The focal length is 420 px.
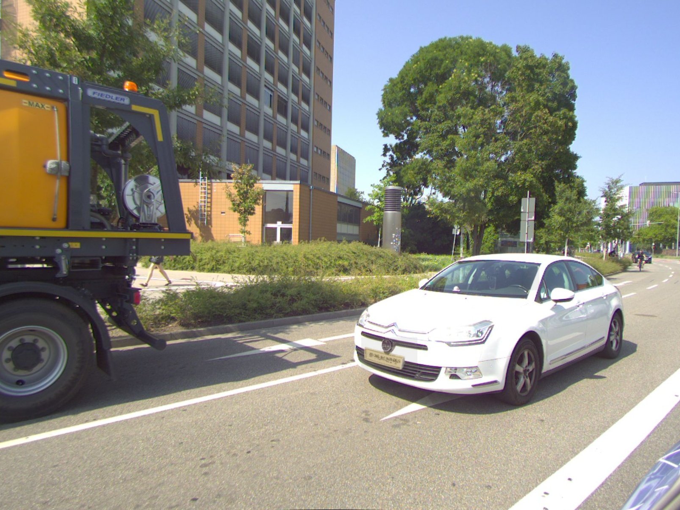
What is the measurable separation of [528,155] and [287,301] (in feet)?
101

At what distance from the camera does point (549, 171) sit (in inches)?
1411

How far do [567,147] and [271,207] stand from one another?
22.8 m

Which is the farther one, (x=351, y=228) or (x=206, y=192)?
(x=351, y=228)

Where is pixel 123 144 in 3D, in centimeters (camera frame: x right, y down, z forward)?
(-320, -157, 615)

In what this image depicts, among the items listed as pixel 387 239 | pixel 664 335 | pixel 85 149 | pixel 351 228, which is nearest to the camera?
pixel 85 149

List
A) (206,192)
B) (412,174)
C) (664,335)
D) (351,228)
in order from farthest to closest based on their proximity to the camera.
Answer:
1. (412,174)
2. (351,228)
3. (206,192)
4. (664,335)

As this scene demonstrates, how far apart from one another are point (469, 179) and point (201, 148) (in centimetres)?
902

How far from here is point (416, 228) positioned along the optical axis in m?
47.0

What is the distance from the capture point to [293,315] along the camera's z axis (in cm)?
868

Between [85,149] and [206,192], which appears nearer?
[85,149]

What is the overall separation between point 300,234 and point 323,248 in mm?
7579

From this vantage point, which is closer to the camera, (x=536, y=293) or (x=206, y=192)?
(x=536, y=293)

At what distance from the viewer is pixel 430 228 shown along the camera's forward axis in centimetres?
4585

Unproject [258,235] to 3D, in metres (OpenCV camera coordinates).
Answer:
(-5.21, -1.22, 26.88)

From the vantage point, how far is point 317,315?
9086 mm

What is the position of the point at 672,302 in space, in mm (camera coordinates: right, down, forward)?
(9764, 1340, 12569)

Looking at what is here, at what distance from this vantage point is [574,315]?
4933 millimetres

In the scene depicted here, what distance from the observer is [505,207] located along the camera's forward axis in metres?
32.3

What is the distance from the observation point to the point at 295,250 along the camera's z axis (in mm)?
19016

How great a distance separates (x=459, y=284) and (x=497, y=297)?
0.73 m

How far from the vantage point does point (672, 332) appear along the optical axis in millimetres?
7819

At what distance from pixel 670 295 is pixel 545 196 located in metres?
18.6
